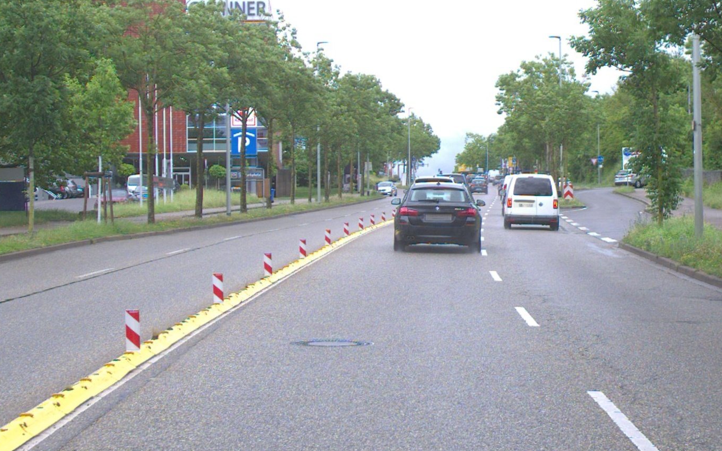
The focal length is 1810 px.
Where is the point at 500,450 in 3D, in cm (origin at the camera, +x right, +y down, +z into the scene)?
(79, 127, 1028)

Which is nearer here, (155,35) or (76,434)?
(76,434)

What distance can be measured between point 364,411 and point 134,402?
1570mm

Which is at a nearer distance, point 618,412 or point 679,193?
point 618,412

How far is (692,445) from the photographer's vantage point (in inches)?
417

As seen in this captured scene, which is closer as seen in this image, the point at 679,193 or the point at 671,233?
the point at 671,233

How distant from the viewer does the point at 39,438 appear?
33.9ft

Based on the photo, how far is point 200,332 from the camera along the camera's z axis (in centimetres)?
1760

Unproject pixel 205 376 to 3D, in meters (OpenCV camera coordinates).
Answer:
(-1.18, 1.14, 13.82)

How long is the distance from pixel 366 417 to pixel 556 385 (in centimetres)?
238

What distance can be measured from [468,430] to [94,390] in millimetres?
2785

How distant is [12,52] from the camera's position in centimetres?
4247

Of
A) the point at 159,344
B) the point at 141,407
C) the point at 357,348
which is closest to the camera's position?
the point at 141,407

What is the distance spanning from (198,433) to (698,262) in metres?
22.3

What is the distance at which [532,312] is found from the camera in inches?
819

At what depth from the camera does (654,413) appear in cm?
1187

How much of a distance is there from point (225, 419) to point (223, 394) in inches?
54.1

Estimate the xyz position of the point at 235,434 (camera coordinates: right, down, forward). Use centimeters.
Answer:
(-75, 124, 1088)

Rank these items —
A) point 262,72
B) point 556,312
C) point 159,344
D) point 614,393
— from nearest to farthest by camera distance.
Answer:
point 614,393 → point 159,344 → point 556,312 → point 262,72

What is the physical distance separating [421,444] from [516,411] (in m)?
1.80

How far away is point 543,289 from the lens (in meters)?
25.9

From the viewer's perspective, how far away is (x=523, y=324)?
19.1 m

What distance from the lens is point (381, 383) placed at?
44.6 feet
